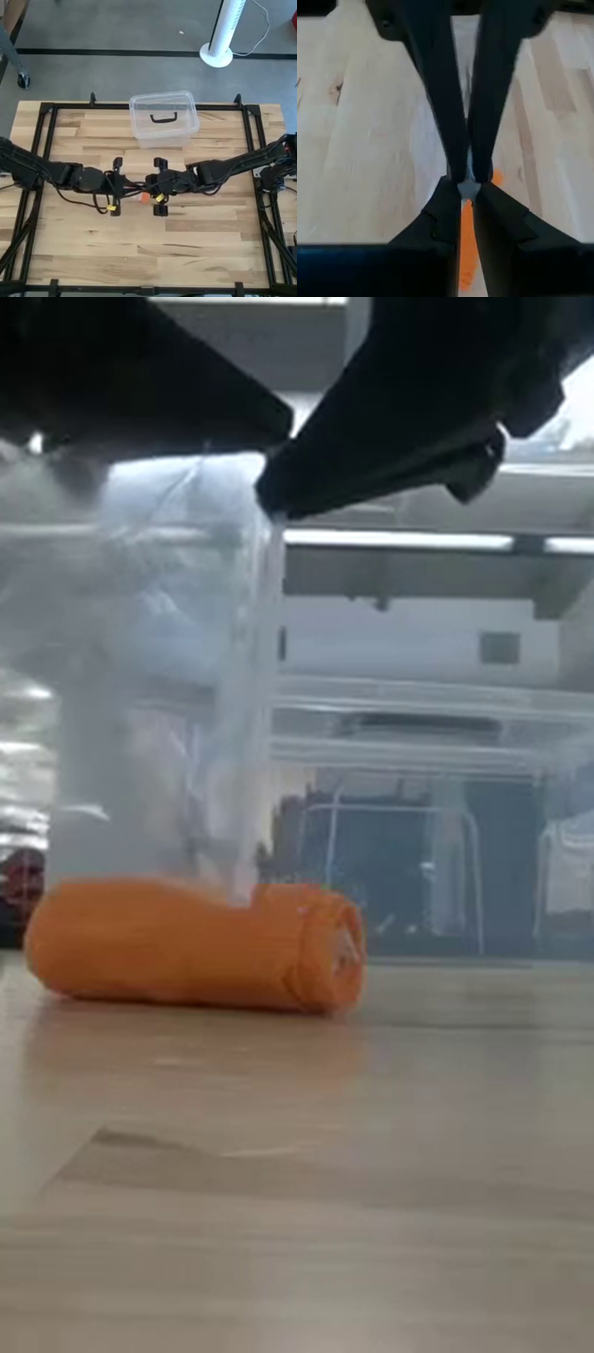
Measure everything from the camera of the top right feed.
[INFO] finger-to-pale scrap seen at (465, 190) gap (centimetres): 1.5
